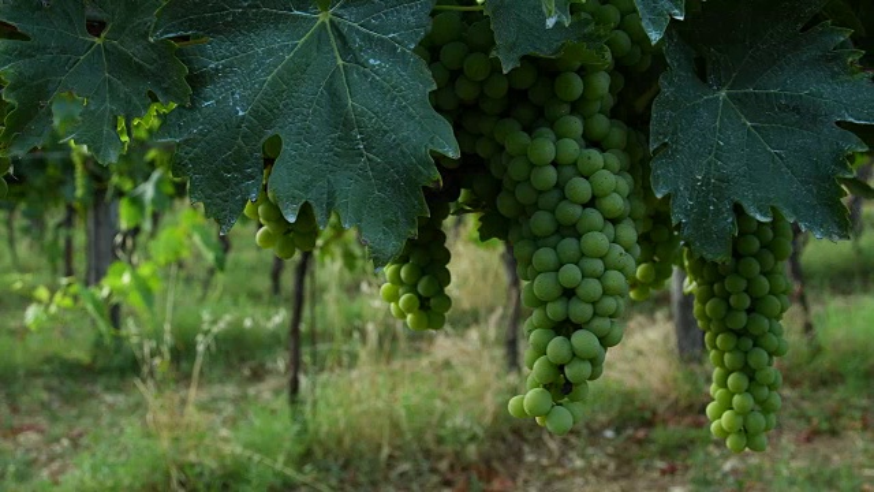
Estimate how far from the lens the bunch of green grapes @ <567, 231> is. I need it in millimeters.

About 801 millimeters.

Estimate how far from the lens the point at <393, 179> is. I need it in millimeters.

About 753 millimeters.

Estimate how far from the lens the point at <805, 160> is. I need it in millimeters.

About 811 millimeters.

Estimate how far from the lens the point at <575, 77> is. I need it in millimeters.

About 793 millimeters.

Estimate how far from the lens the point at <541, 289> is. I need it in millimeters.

About 781 millimeters.

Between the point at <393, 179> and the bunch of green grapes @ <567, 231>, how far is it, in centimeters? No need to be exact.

Roughly 11 centimeters in a straight line.

